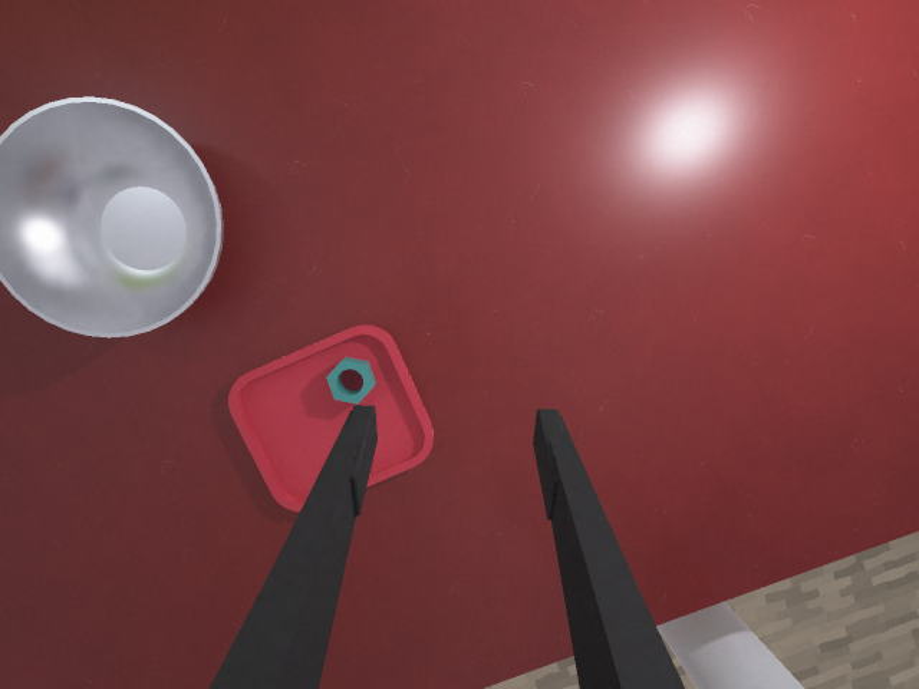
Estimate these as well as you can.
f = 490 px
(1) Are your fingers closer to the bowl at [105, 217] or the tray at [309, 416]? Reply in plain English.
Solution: The tray.
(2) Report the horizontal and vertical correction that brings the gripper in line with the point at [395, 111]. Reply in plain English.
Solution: Needs 5.0 cm left and 7.0 cm up to point at the point at [395, 111].
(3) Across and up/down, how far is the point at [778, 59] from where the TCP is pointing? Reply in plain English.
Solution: 25.3 cm right and 10.6 cm up in the gripper frame.
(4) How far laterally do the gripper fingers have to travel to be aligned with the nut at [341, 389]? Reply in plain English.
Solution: Estimate: 9.4 cm left.
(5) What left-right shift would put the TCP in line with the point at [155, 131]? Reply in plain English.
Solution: Around 20.9 cm left.
